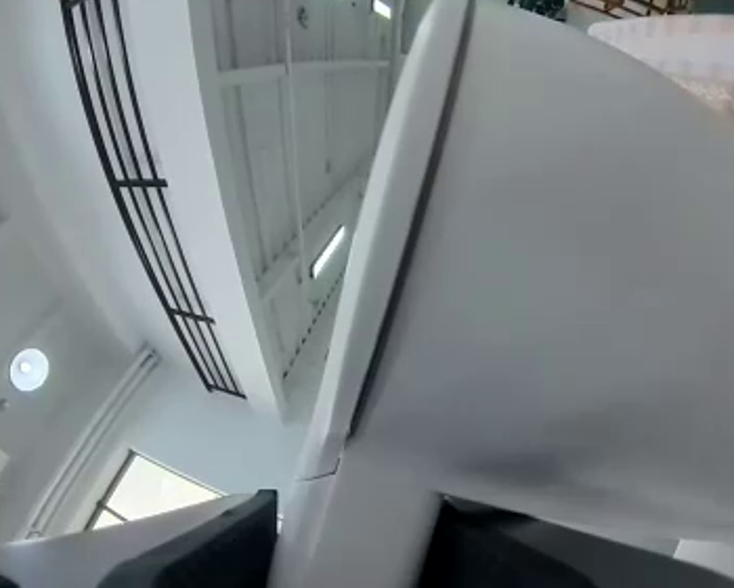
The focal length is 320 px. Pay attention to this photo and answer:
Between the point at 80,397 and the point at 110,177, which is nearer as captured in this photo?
the point at 110,177

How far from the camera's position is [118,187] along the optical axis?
231.8cm

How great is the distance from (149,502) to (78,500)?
0.957 meters

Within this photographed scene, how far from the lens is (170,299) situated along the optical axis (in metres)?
3.104

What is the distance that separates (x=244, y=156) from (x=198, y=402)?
3335 millimetres

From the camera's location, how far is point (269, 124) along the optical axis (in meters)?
2.815

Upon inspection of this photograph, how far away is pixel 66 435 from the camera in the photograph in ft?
9.421

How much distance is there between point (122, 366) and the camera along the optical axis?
12.316ft

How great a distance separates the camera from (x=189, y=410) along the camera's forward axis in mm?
3850

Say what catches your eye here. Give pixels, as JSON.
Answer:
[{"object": "white bar", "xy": [338, 561]}]

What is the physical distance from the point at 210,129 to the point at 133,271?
2.130m

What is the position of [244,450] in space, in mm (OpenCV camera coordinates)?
(-1599, 2017, 3621)

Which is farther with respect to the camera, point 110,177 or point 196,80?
point 110,177

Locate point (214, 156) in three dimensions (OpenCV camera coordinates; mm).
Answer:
(-959, -909, 1868)

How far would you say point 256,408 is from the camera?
3928 mm

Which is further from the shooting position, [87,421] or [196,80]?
[87,421]

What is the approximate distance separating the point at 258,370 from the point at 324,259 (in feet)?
5.746

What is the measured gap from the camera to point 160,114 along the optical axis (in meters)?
1.711
